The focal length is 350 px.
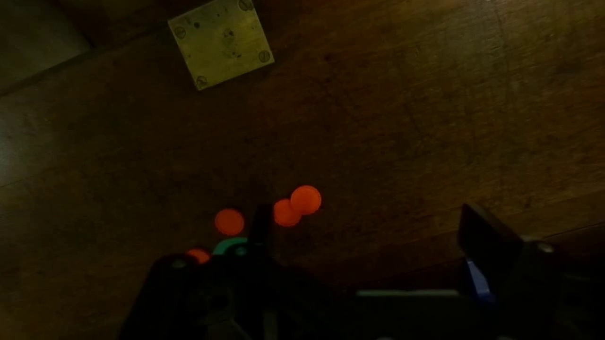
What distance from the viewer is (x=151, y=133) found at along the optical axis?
1.146 feet

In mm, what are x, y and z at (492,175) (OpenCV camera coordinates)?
(186, 3, 343)

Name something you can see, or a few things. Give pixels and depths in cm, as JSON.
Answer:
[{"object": "metal plate", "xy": [222, 45], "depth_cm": 31.3}]

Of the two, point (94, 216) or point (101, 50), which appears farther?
point (94, 216)

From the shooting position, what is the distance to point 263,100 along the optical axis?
32.9cm

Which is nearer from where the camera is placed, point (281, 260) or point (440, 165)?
point (440, 165)

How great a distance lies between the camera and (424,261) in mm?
386

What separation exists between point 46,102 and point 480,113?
0.420 metres

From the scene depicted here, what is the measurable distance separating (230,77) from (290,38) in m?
0.066

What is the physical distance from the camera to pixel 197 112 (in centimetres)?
33.8

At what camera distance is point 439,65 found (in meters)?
0.308

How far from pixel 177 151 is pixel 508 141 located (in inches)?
12.76

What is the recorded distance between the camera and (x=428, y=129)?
330 mm

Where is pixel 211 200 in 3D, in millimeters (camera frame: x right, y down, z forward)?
(-100, 30, 375)

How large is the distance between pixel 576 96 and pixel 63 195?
52.6 centimetres

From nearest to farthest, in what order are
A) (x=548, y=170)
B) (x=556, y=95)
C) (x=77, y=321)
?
(x=556, y=95) < (x=548, y=170) < (x=77, y=321)

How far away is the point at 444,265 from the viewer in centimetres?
38.6

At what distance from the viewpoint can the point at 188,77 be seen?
32.6cm
